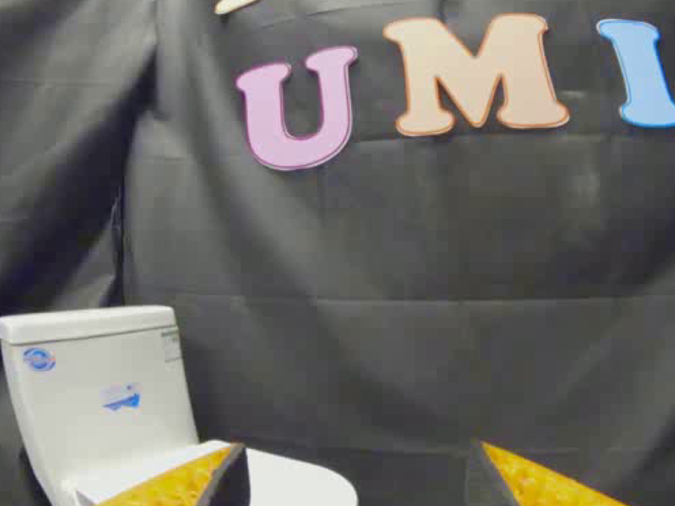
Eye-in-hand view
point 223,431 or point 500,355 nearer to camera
The closer one is point 500,355.
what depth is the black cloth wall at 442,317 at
Maybe 83.3 cm.
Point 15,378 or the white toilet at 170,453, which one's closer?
Point 15,378 sits closer.
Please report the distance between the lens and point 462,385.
Roughly 81.2 cm from the viewpoint.
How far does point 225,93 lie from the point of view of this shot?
Estimated at 101.5 cm.
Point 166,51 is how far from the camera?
The camera is 105.8 cm from point 166,51.
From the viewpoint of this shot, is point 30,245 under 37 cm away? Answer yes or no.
No
